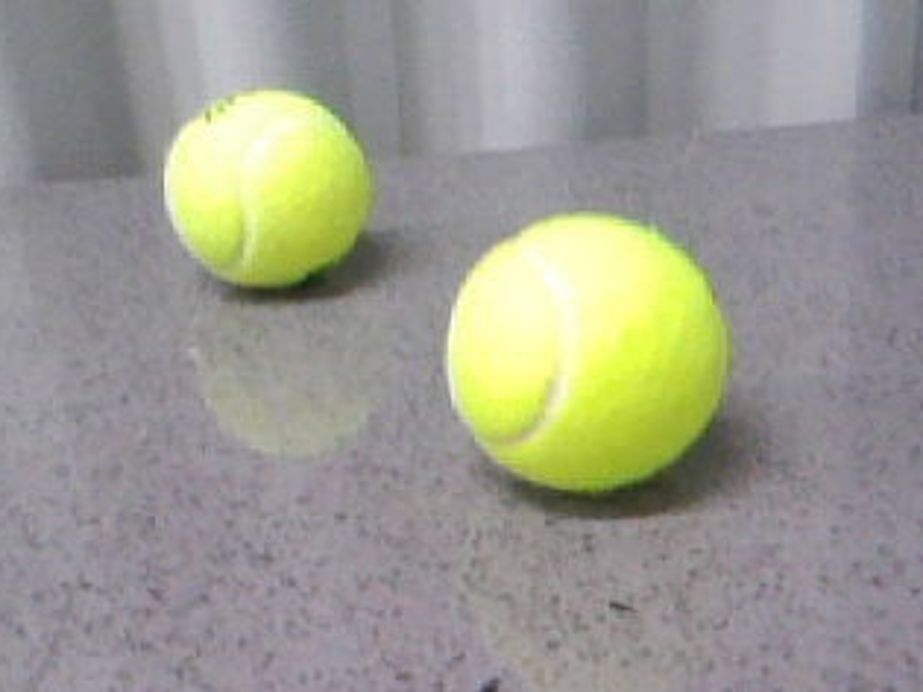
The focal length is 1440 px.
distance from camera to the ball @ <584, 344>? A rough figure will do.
Somewhere near 32 cm.

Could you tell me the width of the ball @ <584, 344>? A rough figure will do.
It measures about 7 cm.

